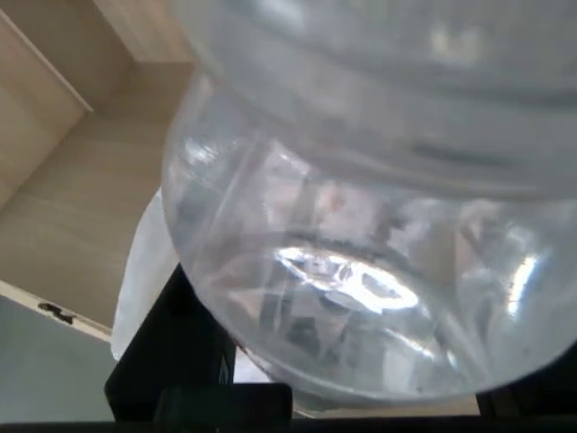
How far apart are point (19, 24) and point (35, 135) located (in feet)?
0.571

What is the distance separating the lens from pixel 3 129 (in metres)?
0.635

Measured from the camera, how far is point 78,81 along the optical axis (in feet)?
2.313

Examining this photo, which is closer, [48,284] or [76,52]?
[48,284]

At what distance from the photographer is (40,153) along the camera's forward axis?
68.9 cm

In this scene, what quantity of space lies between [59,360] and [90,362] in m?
0.141

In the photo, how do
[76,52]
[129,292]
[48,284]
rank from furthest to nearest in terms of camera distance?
[76,52] > [48,284] > [129,292]

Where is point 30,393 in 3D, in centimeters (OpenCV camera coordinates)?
(-86.9, 59.8, 132.1)

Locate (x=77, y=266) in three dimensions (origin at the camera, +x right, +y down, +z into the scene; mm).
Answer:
(-287, 67, 532)

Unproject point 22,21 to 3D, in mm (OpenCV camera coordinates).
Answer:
(-421, -309, 615)

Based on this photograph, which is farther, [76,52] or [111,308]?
[76,52]

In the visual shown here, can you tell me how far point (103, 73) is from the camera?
2.433 ft

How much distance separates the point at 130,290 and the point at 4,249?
1.142 feet

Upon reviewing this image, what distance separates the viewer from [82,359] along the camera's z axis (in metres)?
1.347

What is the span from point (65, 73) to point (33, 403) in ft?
3.787

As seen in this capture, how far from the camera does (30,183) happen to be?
686 mm

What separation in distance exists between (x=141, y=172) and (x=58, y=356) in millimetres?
1115

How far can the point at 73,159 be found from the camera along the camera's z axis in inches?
27.87

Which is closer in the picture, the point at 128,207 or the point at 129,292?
the point at 129,292

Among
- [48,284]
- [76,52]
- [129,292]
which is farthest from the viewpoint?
[76,52]

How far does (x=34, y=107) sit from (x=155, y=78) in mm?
239

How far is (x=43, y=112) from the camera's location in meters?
0.680

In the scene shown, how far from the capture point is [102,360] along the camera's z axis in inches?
51.76
